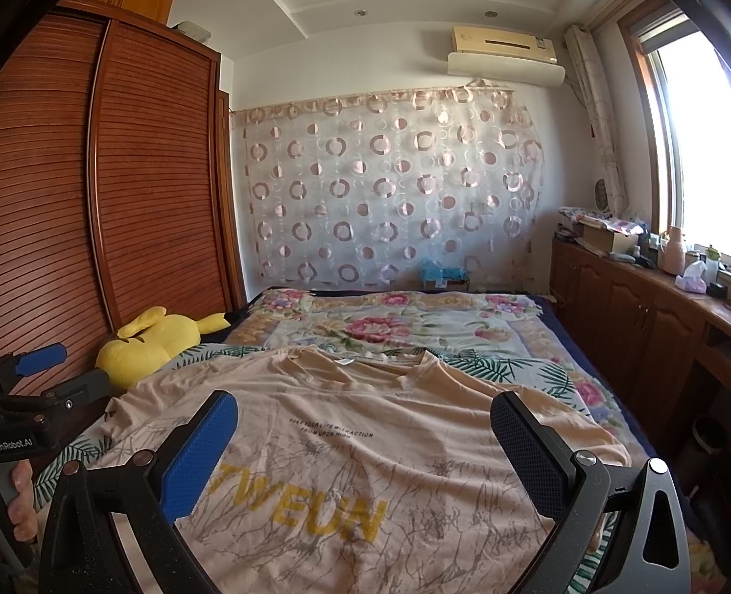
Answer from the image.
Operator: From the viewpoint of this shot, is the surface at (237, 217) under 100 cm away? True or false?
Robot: false
